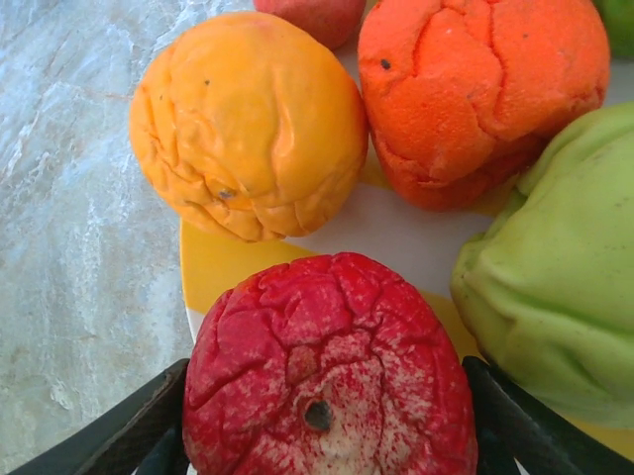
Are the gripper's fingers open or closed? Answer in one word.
Open

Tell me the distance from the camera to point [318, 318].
By my estimate, point [318, 318] is 3.0 inches from the camera.

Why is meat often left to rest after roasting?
Resting helps the meat keep its juices when it is cut.

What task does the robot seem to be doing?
Picking up a wrinkled red fruit

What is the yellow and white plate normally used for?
Holding or serving food

